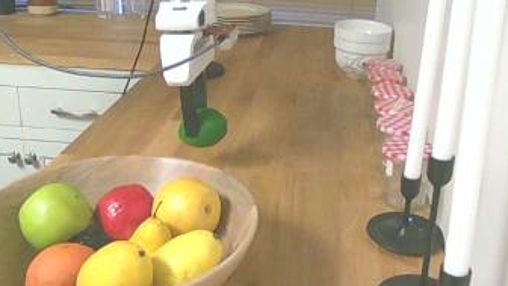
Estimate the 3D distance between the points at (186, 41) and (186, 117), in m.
0.144
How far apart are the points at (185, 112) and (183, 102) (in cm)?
1.9
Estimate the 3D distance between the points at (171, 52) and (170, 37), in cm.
2.2
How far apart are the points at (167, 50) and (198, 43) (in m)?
0.090
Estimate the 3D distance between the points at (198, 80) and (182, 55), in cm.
14.0
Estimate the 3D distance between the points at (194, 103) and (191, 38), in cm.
12.1
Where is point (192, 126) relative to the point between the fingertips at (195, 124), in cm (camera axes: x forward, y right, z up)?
-3.5, 0.0, -0.1
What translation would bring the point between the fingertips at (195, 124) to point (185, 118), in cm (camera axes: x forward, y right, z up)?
-4.0, -1.1, 1.2
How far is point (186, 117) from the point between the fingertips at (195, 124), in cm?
4.4
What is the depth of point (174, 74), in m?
0.853
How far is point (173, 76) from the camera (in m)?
0.853
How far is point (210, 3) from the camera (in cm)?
90.3
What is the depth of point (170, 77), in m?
0.855
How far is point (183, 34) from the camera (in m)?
0.853
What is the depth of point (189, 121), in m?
0.940
